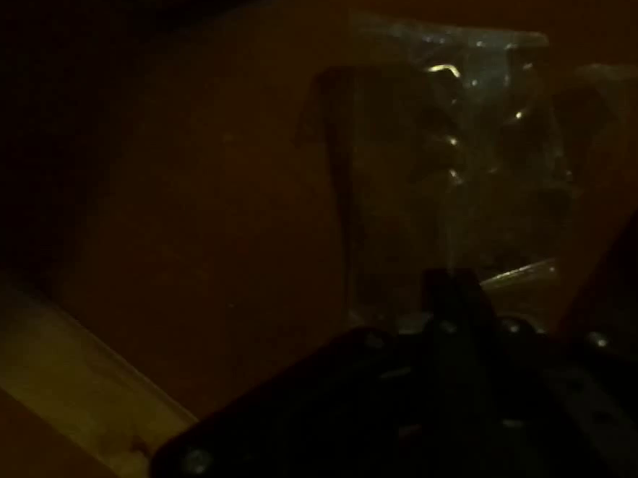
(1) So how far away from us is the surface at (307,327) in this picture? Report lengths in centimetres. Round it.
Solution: roughly 19 cm
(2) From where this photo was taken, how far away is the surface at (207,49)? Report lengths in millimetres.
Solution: roughly 174 mm
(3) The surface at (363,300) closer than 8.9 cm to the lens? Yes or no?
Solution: no
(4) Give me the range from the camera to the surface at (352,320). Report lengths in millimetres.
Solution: roughly 194 mm
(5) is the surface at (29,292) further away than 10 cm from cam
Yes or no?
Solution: yes
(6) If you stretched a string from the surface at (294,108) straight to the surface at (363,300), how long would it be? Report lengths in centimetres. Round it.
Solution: roughly 7 cm
